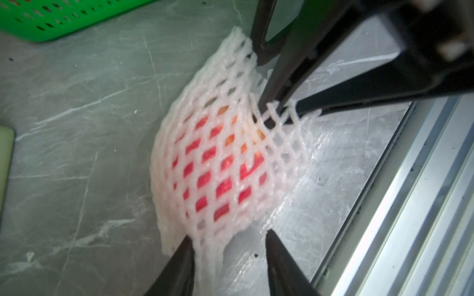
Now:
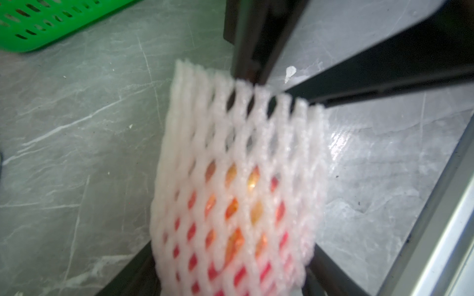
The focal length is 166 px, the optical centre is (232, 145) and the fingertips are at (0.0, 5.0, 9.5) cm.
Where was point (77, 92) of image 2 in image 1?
[87, 80]
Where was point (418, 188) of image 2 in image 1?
[363, 168]
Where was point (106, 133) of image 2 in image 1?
[113, 116]
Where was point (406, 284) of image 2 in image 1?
[352, 242]
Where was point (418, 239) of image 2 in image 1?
[364, 210]
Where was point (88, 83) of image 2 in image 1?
[98, 73]
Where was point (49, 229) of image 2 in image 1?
[59, 198]
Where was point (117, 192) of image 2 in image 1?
[122, 166]
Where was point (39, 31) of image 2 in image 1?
[57, 25]
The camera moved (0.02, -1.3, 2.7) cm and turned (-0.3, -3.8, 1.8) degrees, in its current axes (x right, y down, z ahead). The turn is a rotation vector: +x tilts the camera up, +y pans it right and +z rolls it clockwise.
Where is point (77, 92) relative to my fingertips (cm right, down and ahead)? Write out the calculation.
Match in image 1: (87, 80)
Lens distortion: small
Corrected for the turn = (87, 80) rotated by (0.3, 3.8, -1.8) degrees = (103, 87)
Shift in x = 103 − 77 = 26 px
Pixels from centre = 103 − 232 = -129 px
Depth = (focal length × move right − pixels from centre × move ahead) ÷ shift = (166 × 0.02 − (-129) × 2.7) ÷ 26 = (3.32 − (-348.3)) ÷ 26 = 351.62 ÷ 26 = 13.5 cm
Right of the camera ≈ -12.6 cm
Down from the camera ≈ -4.0 cm
From the fingertips = (right, down, depth) − fingertips = (-12.6, -4.0, 13.5) − (0.0, 5.0, 9.5) = (-12.6, -9.0, 4.0) cm
Is that point where the fingertips would close? no
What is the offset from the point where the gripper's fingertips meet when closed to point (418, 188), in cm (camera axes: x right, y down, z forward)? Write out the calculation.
Match in image 1: (363, 168)
Lens distortion: small
Corrected for the turn = (363, 168) rotated by (0.3, 3.8, -1.8) degrees = (382, 164)
Shift in x = 382 − 418 = -36 px
Pixels from centre = 382 − 232 = 150 px
Depth = (focal length × move right − pixels from centre × move ahead) ÷ shift = (166 × 0.02 − 150 × 2.7) ÷ (-36) = (3.32 − 405) ÷ (-36) = -401.68 ÷ (-36) = 11.2 cm
Right of the camera ≈ 12.6 cm
Down from the camera ≈ 2.7 cm
From the fingertips = (right, down, depth) − fingertips = (12.6, 2.7, 11.2) − (0.0, 5.0, 9.5) = (12.6, -2.3, 1.7) cm
Is that point where the fingertips would close? no
